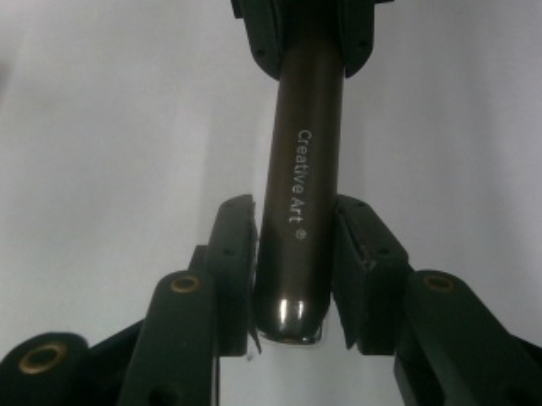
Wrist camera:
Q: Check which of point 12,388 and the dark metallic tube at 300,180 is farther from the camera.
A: the dark metallic tube at 300,180
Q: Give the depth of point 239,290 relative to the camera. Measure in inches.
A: 2.9 inches
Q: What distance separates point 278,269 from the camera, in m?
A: 0.081 metres
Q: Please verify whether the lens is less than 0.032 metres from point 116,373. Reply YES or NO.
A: NO
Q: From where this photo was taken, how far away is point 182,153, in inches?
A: 6.6 inches
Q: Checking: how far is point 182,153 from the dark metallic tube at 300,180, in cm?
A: 9.7 centimetres
